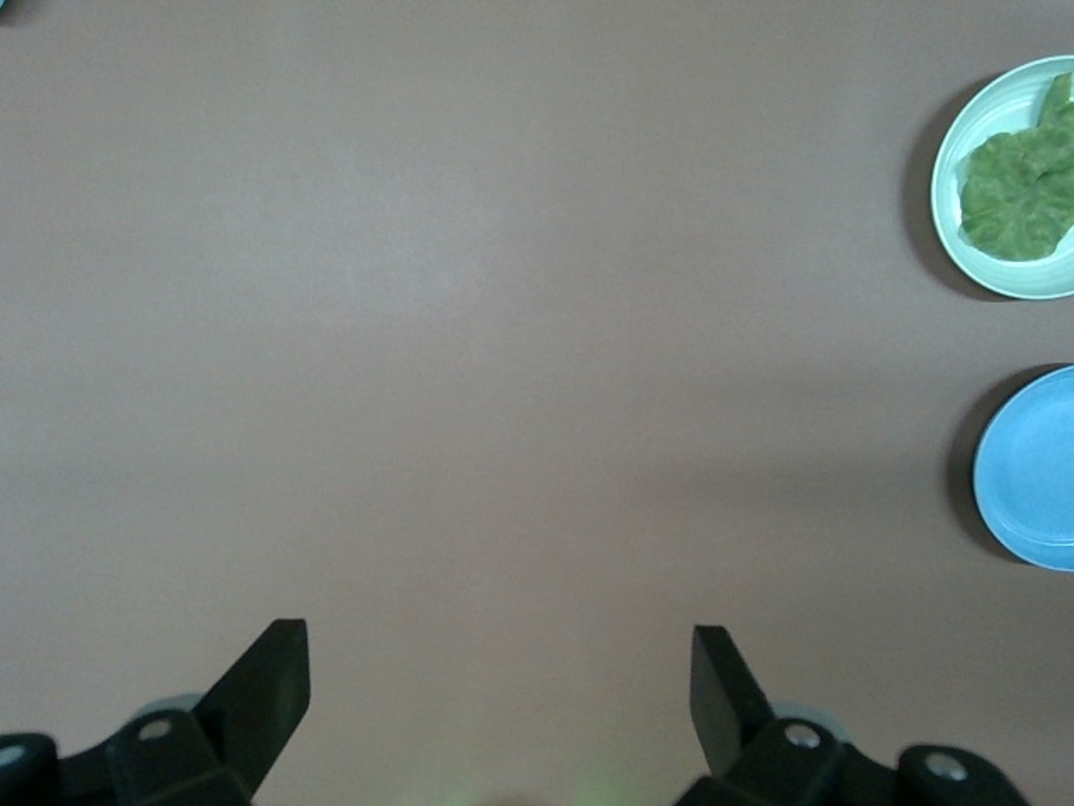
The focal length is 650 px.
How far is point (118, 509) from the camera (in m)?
0.686
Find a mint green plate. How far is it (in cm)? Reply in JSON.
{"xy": [1009, 104], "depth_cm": 55.6}
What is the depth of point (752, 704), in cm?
11.6
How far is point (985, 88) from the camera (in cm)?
53.8
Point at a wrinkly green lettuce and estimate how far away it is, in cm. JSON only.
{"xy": [1019, 175], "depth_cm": 56.2}
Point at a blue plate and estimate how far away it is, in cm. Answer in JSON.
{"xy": [1024, 469], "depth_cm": 60.7}
